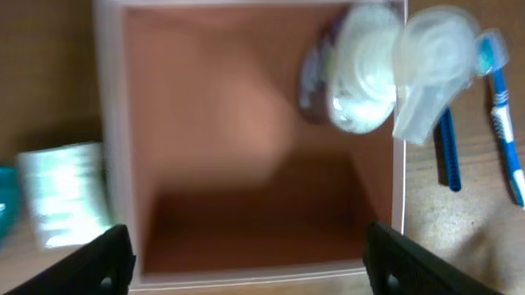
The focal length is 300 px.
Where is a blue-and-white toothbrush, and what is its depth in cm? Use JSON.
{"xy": [493, 52], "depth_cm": 30.2}
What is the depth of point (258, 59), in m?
0.297
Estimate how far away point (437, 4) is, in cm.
30.5
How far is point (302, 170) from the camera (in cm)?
31.0
